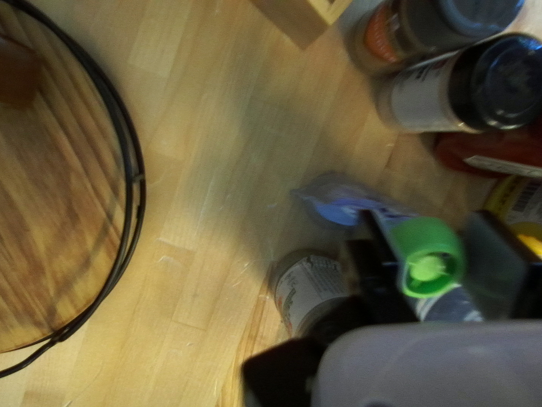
Depth comparison between the round board at (16, 225) and point (388, 185): which is farther? Tell me briefly.
It's point (388, 185).
Depth comparison between point (374, 52) and the green-capped pouch at (428, 235): which is farther? Tell me briefly.
It's point (374, 52).
Depth comparison between point (353, 117) and point (369, 312): which is farther? Tell me briefly.
It's point (353, 117).
Distance of the green-capped pouch at (428, 235) relative to the round board at (16, 225) in cm? Tell me briefly.
Around 23.8 centimetres, point to point.
What depth does the camera see point (20, 338) at in cm? Tell me briefly.
Its depth is about 25.9 centimetres.
If I'm looking through this camera, how far away is point (325, 35) in cm? Tell me briefly.
It's about 27.8 centimetres away.
i need the depth for point (332, 234)
[cm] Tell me briefly.
Maybe 30.3 centimetres.
